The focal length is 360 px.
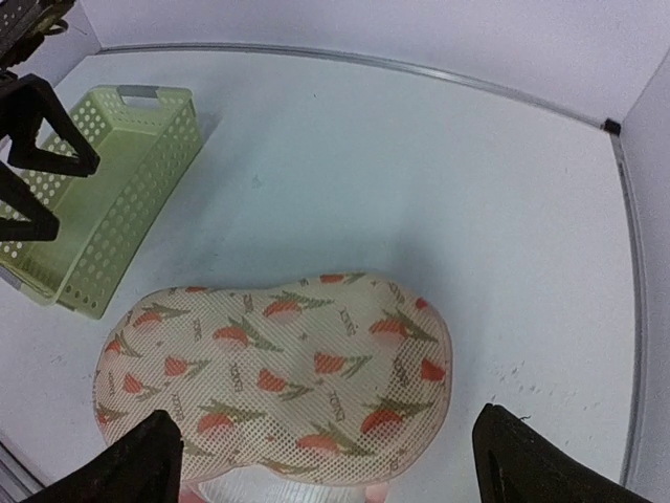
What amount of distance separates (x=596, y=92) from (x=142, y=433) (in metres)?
0.68

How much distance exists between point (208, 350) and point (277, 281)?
112mm

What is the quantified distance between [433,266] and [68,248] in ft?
1.46

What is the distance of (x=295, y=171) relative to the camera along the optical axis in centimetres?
41.5

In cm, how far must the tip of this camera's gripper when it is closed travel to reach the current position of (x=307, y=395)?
15.9

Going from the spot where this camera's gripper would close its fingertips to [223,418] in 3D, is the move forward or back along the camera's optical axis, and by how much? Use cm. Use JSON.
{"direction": "forward", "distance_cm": 13.7}

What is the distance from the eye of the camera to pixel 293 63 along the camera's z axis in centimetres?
52.6

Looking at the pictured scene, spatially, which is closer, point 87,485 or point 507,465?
point 87,485

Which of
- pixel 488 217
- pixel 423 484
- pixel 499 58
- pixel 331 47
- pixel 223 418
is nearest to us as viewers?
pixel 223 418

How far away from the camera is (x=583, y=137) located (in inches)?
16.89

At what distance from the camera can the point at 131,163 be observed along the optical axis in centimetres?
44.4

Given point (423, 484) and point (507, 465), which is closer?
point (507, 465)

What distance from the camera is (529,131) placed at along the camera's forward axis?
435 millimetres

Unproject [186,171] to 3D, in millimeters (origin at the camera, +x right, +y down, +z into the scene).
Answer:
(-180, -103, 428)

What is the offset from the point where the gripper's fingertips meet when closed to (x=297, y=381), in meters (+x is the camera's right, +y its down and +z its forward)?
(-0.022, 0.042, 0.155)

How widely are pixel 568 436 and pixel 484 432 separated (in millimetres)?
272

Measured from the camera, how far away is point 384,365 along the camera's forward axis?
254mm

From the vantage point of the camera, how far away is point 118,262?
1.149 ft

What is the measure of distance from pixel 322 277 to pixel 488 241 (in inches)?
7.42

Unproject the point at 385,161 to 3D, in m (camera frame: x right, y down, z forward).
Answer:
(0.069, -0.107, 0.415)

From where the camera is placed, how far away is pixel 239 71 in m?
0.53

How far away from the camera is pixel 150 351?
0.26 meters

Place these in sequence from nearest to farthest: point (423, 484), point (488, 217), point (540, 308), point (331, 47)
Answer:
point (423, 484) → point (540, 308) → point (488, 217) → point (331, 47)

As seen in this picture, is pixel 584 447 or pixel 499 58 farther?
pixel 499 58

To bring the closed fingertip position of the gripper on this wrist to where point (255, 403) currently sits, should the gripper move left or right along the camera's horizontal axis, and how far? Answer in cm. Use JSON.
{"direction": "left", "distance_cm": 5.2}

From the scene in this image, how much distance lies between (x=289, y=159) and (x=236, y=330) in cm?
23.5

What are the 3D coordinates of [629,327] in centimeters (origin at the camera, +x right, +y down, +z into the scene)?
(33.8, 8.4, 29.8)
